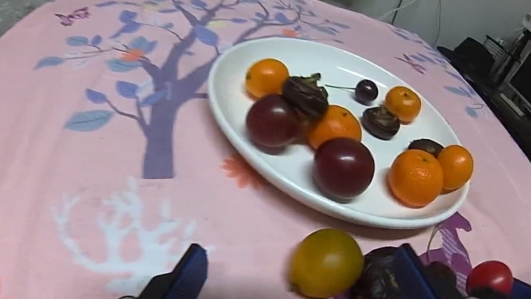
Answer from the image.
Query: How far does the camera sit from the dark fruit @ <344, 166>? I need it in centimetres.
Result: Close to 17.3 centimetres.
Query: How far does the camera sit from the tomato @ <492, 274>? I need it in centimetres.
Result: Close to 12.6 centimetres.
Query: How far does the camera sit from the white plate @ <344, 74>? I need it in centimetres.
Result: Close to 32.5 centimetres.
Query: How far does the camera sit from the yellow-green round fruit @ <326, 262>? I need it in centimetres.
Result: Close to 13.7 centimetres.
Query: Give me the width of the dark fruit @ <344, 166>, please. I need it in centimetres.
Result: Looks like 4.1 centimetres.
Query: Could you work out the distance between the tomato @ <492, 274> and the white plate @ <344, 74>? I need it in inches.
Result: Around 10.9 inches, point to point.
